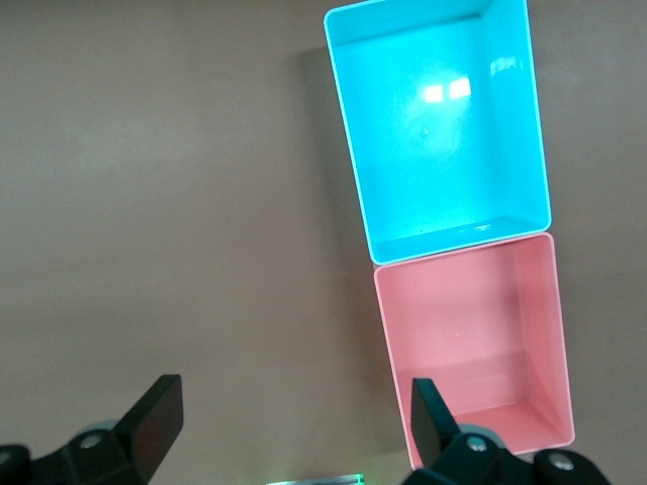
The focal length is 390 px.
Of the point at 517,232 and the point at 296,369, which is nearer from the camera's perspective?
the point at 517,232

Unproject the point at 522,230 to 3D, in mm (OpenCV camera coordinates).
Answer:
(262, -18, 520)

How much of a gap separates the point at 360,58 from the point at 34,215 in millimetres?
555

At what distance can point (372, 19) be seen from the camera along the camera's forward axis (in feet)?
1.66

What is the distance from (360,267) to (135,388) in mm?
430

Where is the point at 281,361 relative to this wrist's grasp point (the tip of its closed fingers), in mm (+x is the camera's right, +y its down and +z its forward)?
(-63, 134, 482)

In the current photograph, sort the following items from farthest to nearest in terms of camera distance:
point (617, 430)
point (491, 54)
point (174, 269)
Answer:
point (617, 430), point (174, 269), point (491, 54)

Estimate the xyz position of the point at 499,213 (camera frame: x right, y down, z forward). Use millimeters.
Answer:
(271, -47, 607)

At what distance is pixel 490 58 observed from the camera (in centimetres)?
55.9

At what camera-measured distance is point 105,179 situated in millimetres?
595

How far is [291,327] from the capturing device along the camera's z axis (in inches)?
25.06

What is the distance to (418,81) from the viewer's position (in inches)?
22.65

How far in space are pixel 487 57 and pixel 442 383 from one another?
1.700ft

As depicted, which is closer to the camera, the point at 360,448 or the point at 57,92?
the point at 57,92

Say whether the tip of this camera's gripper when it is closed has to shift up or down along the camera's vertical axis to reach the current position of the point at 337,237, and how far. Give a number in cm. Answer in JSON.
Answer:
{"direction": "up", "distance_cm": 6.9}

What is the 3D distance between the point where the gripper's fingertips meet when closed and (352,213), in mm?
457

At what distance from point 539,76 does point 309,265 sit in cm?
44.3

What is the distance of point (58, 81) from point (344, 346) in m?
0.59

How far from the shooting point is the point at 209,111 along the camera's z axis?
579 mm

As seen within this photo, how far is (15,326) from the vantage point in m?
0.64

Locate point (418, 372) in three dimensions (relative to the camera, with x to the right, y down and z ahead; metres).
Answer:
(0.154, 0.215, 0.653)

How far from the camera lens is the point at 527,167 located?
0.53 m

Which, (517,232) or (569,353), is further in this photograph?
(569,353)

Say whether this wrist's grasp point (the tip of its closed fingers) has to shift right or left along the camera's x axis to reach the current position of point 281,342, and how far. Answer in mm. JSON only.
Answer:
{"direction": "left", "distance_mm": 62}

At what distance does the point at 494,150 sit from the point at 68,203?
661mm

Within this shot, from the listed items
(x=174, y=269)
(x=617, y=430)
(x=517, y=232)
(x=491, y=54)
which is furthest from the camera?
(x=617, y=430)

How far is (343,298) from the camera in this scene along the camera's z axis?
0.63 m
